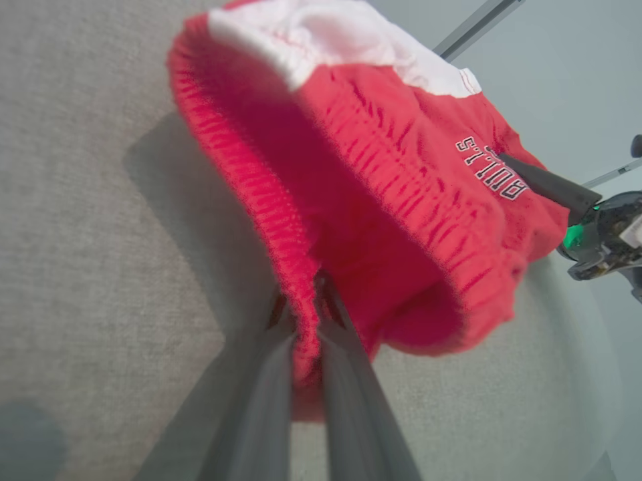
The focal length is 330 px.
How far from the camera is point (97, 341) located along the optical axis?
73 mm

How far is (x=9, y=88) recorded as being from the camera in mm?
77

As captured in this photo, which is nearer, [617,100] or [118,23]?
[118,23]

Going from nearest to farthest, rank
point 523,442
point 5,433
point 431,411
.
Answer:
point 5,433 < point 431,411 < point 523,442

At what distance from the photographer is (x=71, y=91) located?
0.287ft

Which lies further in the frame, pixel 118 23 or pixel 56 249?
pixel 118 23

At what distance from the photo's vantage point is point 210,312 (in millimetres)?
94

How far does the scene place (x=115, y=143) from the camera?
0.091 meters

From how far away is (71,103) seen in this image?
0.284 ft

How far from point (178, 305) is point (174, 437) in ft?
0.109

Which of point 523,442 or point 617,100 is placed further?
point 617,100

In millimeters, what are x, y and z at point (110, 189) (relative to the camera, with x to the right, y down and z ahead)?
(-56, -14, 86)

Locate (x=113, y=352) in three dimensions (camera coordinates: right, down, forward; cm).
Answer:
(-4.9, 2.7, 7.5)

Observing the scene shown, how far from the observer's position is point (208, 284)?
0.314 feet

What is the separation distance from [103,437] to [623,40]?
45.44 inches

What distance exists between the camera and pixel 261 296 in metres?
0.106

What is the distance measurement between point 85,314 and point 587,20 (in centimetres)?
103.4

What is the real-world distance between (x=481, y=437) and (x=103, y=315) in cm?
19.5

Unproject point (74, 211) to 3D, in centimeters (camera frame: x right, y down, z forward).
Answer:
(-6.0, -0.7, 7.8)

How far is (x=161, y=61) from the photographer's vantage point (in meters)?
0.112

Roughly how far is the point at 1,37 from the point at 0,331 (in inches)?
2.95

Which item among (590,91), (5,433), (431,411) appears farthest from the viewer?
(590,91)
